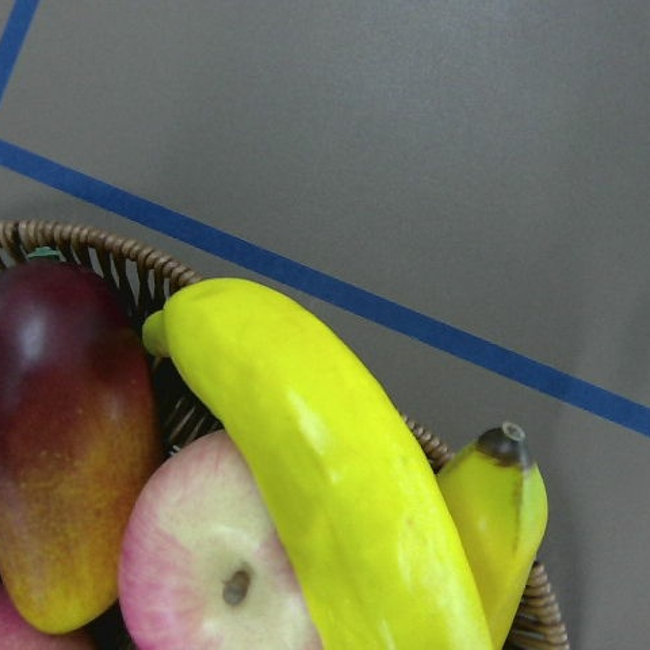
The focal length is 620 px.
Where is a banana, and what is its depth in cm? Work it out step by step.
Location: (343, 474)
Edges: (268, 508), (406, 426)
Size in pixels = sqrt((406 - 268)^2 + (508 - 426)^2) = 161 px
Real size ≈ 4.1 cm
Depth = focal length * real size / size in pixels = 620 * 4.1 / 161 = 15.8 cm
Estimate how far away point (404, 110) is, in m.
0.244
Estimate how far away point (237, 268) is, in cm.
25.2
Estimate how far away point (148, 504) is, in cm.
18.3
